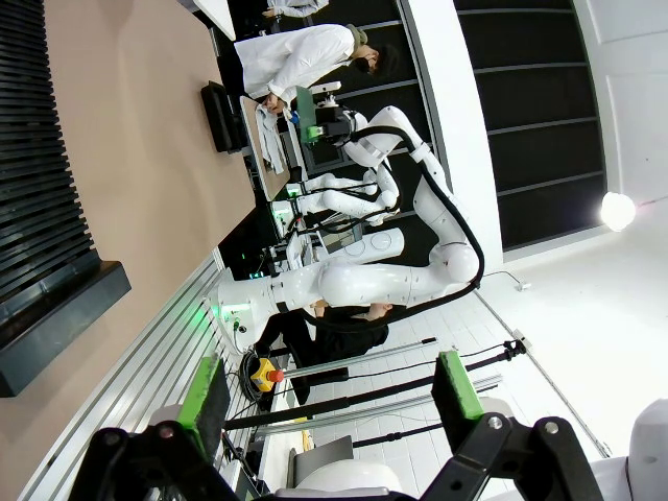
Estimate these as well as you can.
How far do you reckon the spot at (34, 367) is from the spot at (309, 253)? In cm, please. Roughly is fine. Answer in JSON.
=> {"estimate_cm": 263}
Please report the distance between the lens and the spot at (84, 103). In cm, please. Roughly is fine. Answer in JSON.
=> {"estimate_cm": 34}
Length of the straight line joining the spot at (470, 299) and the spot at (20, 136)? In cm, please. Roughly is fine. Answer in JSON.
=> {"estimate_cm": 496}
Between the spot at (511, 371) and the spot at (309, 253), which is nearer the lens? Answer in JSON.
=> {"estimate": "spot at (309, 253)"}
